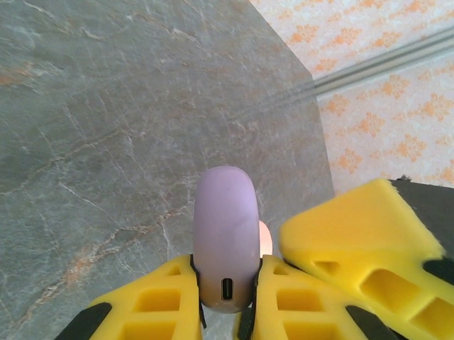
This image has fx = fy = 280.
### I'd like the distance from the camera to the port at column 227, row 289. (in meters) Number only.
0.081

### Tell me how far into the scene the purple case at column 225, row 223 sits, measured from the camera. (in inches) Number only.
3.1

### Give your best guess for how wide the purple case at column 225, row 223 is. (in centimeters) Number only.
1.9

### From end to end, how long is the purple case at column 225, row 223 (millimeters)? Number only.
44

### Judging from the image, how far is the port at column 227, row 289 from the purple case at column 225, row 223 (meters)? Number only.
0.020

